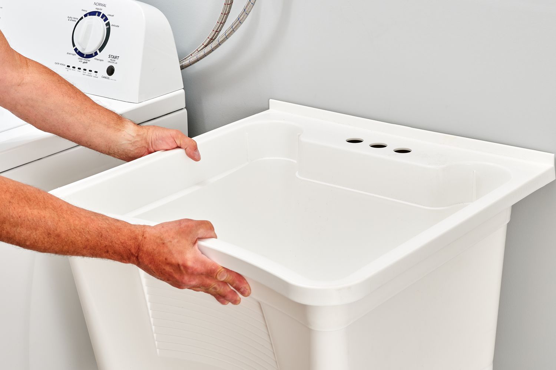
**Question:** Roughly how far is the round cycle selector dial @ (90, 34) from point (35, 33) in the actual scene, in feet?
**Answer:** 0.4

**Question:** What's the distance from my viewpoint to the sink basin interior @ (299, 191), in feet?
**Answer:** 4.4

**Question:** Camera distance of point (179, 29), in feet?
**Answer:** 5.0

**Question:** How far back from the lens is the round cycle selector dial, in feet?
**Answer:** 4.7

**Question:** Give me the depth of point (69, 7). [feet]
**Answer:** 4.8

